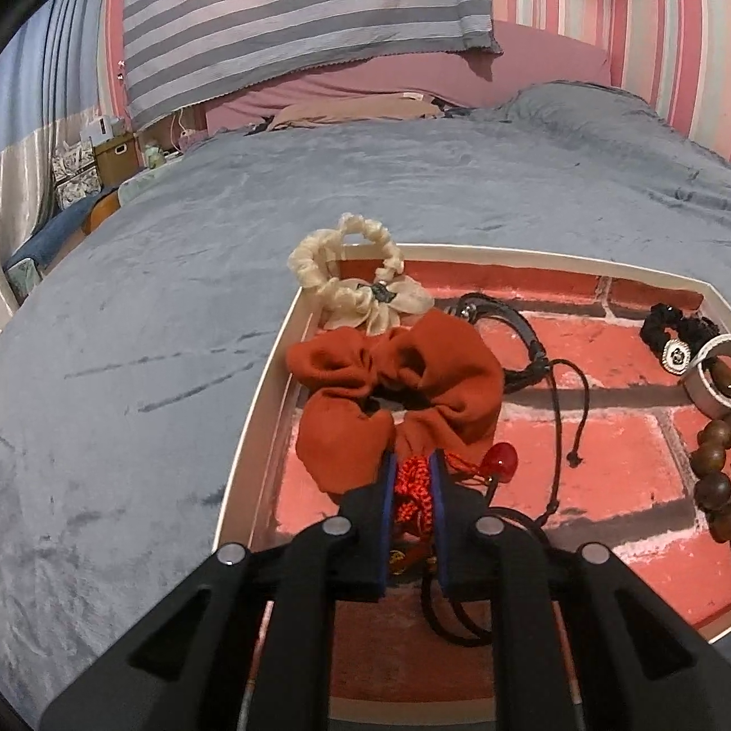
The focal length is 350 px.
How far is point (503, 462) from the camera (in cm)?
13.4
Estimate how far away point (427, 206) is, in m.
0.35
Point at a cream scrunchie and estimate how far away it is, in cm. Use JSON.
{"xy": [351, 303], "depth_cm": 18.5}
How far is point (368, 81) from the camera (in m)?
1.10
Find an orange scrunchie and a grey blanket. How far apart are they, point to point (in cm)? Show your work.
Orange scrunchie: at (438, 359), depth: about 12.0 cm
Grey blanket: at (132, 509), depth: about 11.8 cm
Gap in the image plane: about 16.2 cm
Depth gap = 12.0 - 11.8 = 0.2 cm
Distance = sqrt(gap in the image plane^2 + depth gap^2) = sqrt(16.2^2 + 0.2^2) = 16.2 cm
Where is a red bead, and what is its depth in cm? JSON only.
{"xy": [501, 460], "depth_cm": 13.4}
